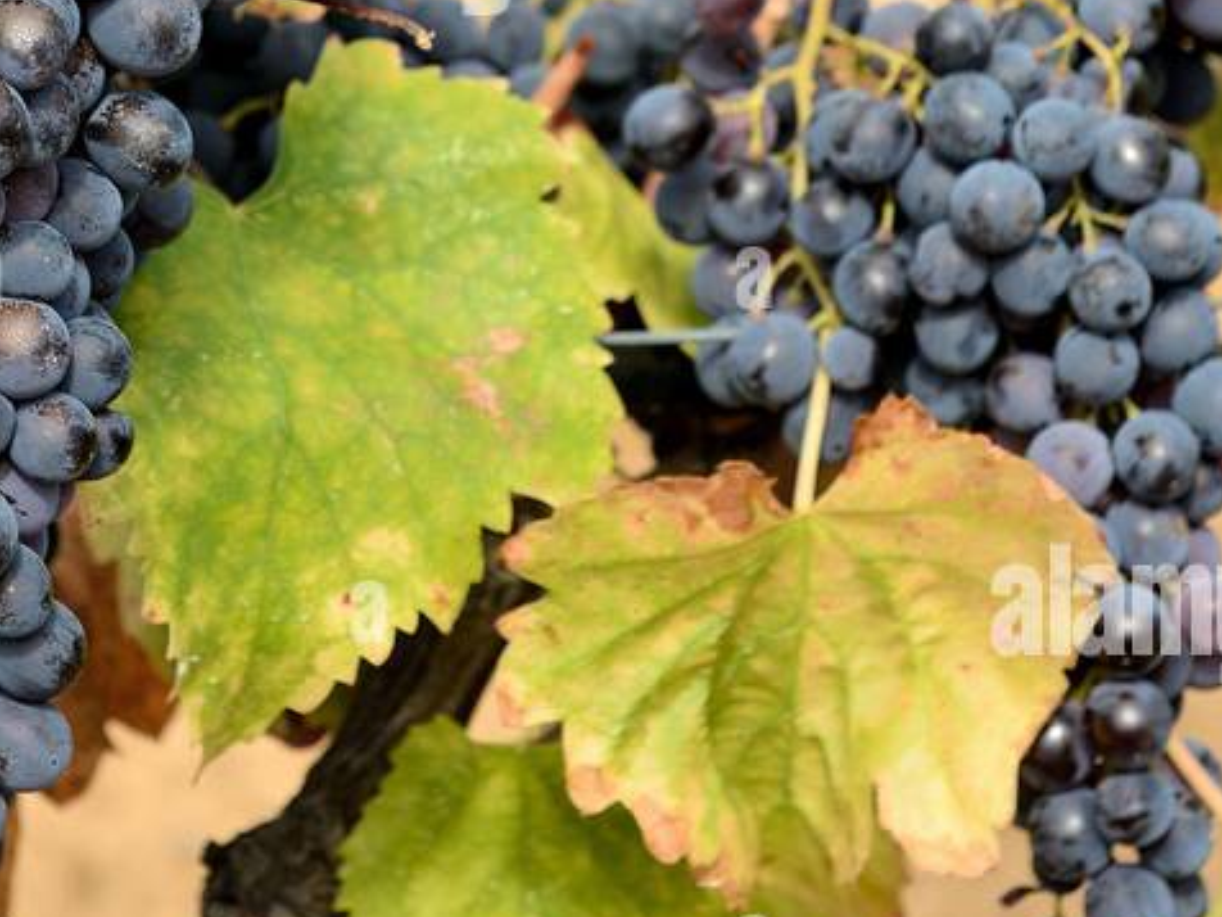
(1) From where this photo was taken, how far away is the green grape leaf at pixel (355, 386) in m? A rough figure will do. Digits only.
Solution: 0.82
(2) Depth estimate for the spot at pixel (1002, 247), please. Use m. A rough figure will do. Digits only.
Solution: 0.85
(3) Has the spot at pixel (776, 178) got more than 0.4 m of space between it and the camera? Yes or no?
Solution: yes
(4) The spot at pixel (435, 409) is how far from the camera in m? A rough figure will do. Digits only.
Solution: 0.82
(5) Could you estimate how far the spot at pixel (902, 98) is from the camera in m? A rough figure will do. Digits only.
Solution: 0.88
